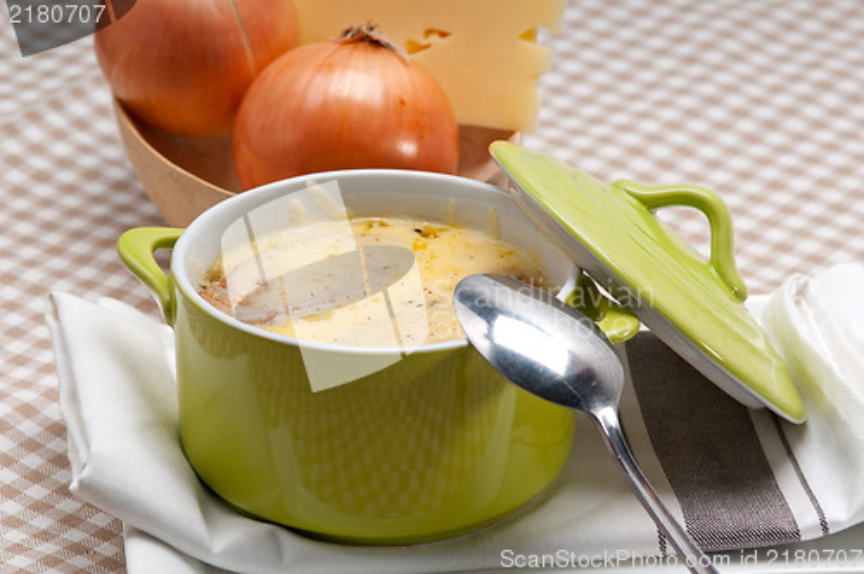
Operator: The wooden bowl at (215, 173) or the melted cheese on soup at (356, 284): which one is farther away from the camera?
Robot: The wooden bowl is more distant.
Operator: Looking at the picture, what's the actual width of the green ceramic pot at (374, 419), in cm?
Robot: It measures about 14.1 centimetres.
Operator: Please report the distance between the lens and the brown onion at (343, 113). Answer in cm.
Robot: Looks like 63.8 centimetres.
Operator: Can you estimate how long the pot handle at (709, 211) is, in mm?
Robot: close to 52 millimetres
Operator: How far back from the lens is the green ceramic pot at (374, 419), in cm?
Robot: About 49.3 centimetres.
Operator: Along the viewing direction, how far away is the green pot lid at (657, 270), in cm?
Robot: The depth is 52.0 centimetres.
